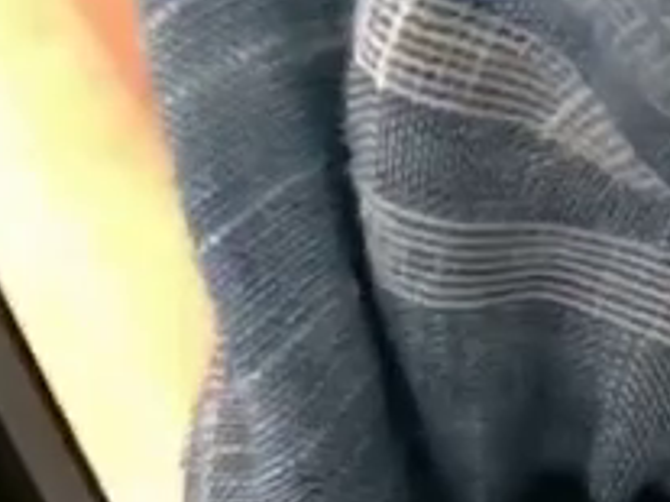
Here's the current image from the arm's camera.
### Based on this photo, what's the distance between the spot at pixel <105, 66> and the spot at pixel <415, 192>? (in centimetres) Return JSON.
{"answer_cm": 4.4}

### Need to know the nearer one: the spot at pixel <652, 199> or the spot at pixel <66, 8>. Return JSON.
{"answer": "spot at pixel <652, 199>"}

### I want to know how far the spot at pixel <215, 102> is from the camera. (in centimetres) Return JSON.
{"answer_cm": 9.5}

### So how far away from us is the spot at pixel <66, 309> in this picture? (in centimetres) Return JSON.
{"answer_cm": 12.6}

